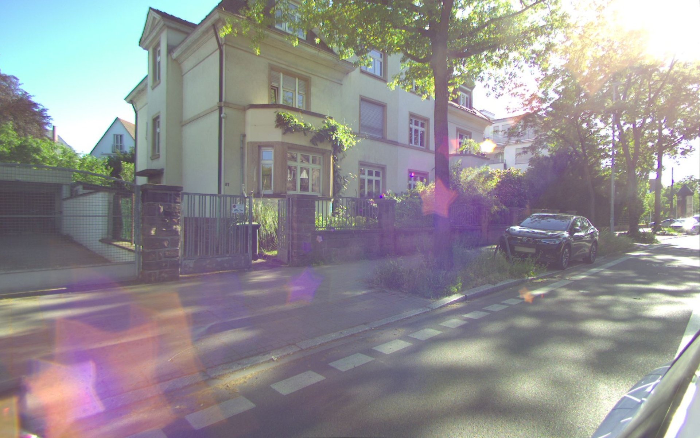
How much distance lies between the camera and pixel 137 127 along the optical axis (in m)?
21.8

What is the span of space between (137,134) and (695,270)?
2605 centimetres

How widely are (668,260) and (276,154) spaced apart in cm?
1409

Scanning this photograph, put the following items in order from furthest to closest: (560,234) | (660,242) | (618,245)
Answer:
(660,242), (618,245), (560,234)

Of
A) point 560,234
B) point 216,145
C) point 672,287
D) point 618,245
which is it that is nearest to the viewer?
point 672,287

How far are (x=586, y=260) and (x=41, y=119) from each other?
166 ft

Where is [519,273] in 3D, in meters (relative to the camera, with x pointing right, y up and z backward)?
(4.29, -1.38, -8.91)

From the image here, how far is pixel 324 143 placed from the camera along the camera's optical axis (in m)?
14.7

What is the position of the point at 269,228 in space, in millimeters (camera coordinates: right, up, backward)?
(-2550, -431, -12157)

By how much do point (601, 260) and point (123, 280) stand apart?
47.0 feet

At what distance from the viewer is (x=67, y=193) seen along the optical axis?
58.9ft

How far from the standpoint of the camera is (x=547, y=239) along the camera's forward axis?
1039 cm

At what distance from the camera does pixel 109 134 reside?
53.2 metres

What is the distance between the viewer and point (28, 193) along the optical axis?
1833 cm

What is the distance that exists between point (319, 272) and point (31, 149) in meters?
27.6

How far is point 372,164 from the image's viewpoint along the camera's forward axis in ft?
61.2

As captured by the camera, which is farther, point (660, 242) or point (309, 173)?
point (660, 242)

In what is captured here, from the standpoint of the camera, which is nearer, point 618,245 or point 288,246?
point 288,246

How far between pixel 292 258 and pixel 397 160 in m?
12.0

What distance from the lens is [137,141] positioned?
71.9 feet

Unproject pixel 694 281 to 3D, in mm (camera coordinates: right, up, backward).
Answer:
(8226, -1518, -8527)

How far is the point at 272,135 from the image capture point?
1332 cm

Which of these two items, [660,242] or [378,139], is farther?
[660,242]
